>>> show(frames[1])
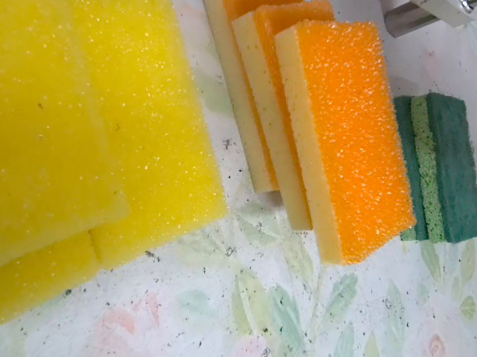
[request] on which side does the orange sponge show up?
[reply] Right.
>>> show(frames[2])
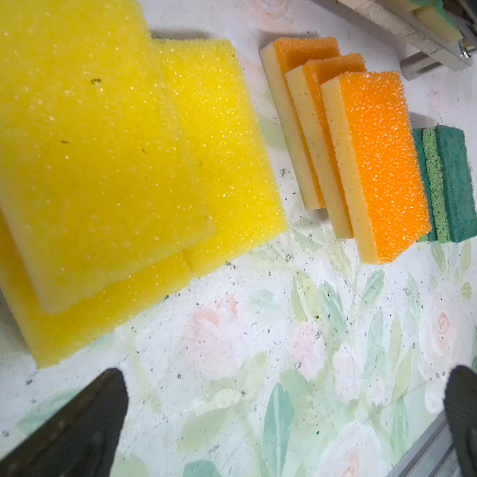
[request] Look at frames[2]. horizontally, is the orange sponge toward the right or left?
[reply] Right.
